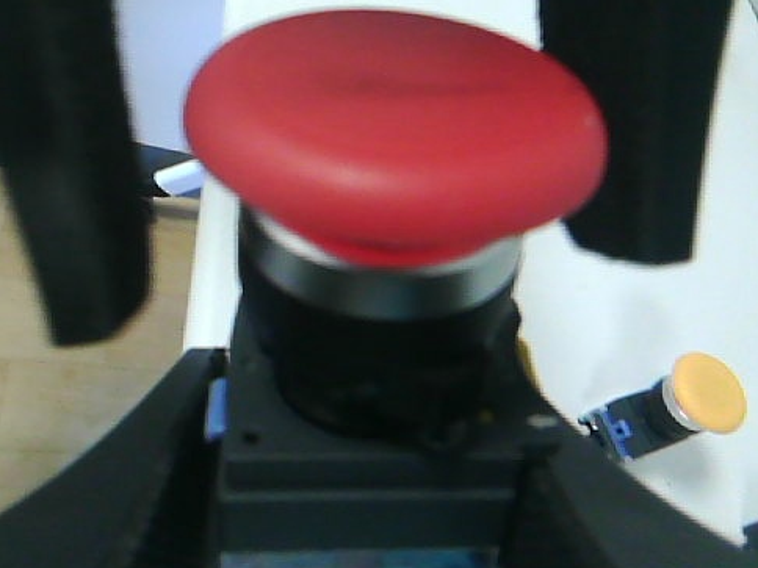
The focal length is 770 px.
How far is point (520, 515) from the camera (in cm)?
8.3
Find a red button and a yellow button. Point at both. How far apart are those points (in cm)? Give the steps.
Red button: at (409, 140), depth ≈ 5.8 cm
Yellow button: at (710, 393), depth ≈ 35.4 cm
Offset in the image plane ≈ 18.3 cm
Depth offset = 35.4 - 5.8 = 29.6 cm
Total distance = √(offset in the image plane² + depth offset²) = √(18.3² + 29.6²) = 34.8 cm
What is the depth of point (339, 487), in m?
0.08
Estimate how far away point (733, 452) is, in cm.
43.6
